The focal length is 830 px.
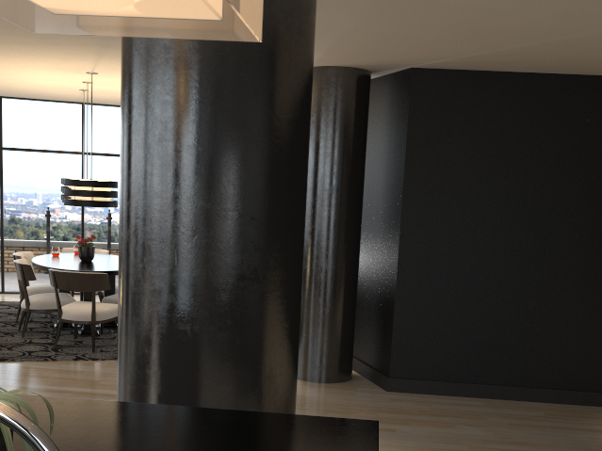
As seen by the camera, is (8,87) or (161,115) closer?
(161,115)

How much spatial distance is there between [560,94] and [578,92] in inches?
5.9

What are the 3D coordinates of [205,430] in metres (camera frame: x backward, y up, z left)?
(-2.16, -0.54, 0.25)

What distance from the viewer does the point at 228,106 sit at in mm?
3367

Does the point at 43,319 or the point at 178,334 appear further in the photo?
the point at 43,319

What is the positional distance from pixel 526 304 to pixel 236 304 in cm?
421

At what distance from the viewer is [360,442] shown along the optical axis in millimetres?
2117

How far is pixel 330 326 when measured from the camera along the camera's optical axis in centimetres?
732

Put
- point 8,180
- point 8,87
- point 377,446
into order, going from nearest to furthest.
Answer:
point 377,446 < point 8,87 < point 8,180

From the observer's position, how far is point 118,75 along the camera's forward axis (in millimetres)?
8735

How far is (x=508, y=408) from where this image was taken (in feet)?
22.2

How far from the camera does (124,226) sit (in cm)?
341

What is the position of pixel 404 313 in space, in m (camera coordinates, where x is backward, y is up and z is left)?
(-7.12, -0.75, -0.89)

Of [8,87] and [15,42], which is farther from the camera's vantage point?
[8,87]

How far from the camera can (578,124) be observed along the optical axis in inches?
273

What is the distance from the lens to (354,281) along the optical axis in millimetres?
7436

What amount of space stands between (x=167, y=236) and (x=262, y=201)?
43 centimetres

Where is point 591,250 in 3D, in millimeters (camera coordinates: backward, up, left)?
(-6959, -215, -2421)

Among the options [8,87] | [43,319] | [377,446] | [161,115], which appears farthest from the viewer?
[8,87]

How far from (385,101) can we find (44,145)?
6.24 meters

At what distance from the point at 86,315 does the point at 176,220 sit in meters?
5.13

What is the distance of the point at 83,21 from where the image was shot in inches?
79.9

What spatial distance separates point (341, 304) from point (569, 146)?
231 cm
